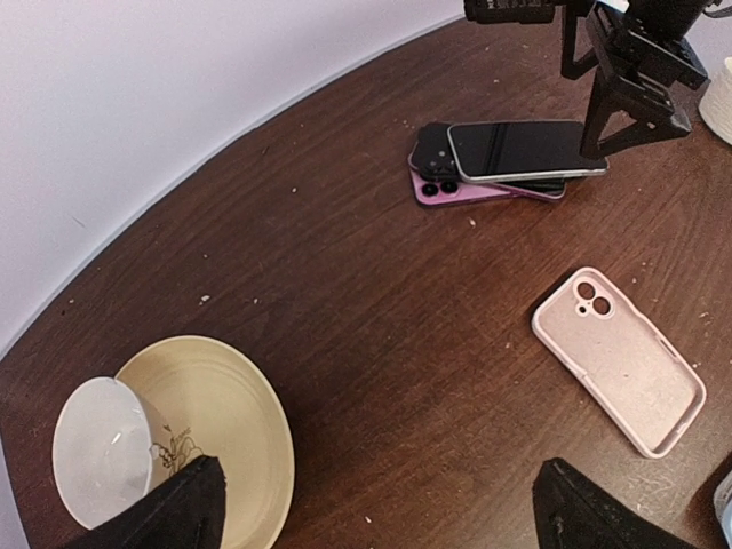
[request] Distance and direction, both horizontal and vertical, from the gripper's aim to the white-rimmed phone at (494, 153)? Use metres.
[reply] right by 0.100; up by 0.063
[request] how much further forward from fingertips to the white cup at (110, 437)
Use metres.
[reply] 0.111
[request] So how far away from us is the phone case at (619, 355) in this picture? Use metres.
[reply] 0.250
[request] How far from the tips of my gripper is the cream plate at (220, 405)? Use metres.
[reply] 0.228
